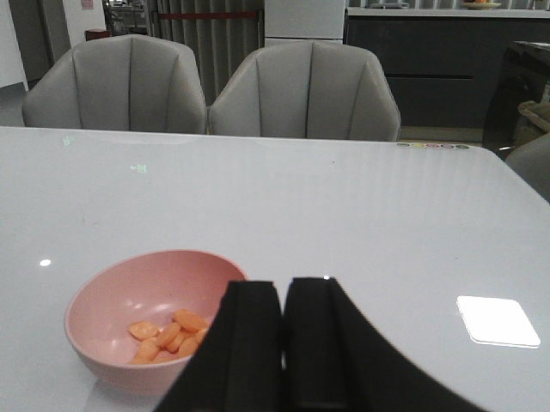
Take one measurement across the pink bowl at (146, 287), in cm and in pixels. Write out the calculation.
Real span ≈ 12.5 cm
Edges: (97, 376), (185, 250)
Apparent span = sqrt((185 - 97)^2 + (376 - 250)^2) = 154 px
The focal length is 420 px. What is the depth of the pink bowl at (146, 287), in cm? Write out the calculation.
Distance from the camera = focal length * real span / apparent span = 420 * 12.5 / 154 = 34.1 cm
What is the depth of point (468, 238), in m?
0.52
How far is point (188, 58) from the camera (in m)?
1.15
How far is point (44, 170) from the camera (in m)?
0.71
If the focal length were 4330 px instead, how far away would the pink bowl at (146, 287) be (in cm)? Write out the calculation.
Distance from the camera = focal length * real span / apparent span = 4330 * 12.5 / 154 = 351.5 cm
